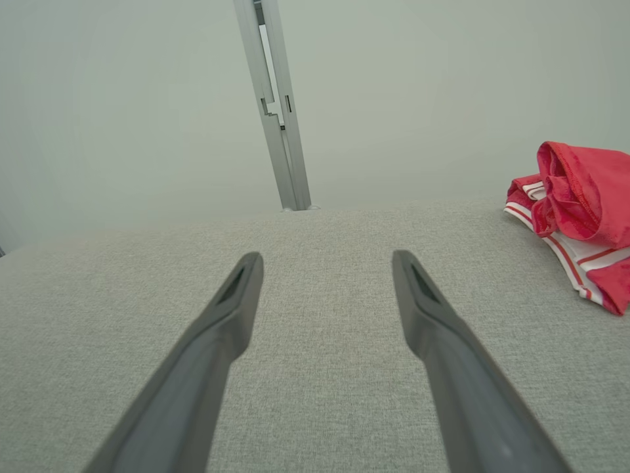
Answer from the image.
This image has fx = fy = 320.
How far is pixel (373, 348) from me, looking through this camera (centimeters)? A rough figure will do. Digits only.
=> 25
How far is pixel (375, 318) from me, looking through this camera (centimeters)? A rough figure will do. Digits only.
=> 27
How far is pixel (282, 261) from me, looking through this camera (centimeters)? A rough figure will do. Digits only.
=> 36
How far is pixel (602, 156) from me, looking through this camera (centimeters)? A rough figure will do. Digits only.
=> 31
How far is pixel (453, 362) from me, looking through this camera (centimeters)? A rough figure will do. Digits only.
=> 7
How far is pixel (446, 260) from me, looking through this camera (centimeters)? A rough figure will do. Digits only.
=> 33
